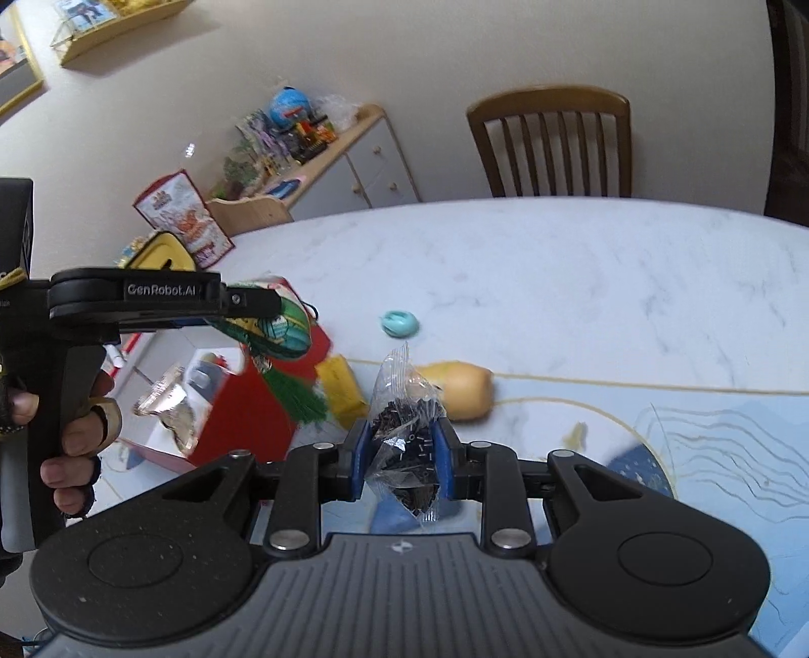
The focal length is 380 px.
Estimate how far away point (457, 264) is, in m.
0.46
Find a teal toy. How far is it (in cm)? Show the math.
Position in the image: (397, 323)
Opposite edges: (381, 324), (419, 324)
Apparent size = 419 - 381 = 38 px
Physical size ~ 4.1 cm
Distance from the camera = focal length * physical size / apparent size = 380 * 4.1 / 38 = 41.0 cm
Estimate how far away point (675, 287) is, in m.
0.32
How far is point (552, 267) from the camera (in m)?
0.40
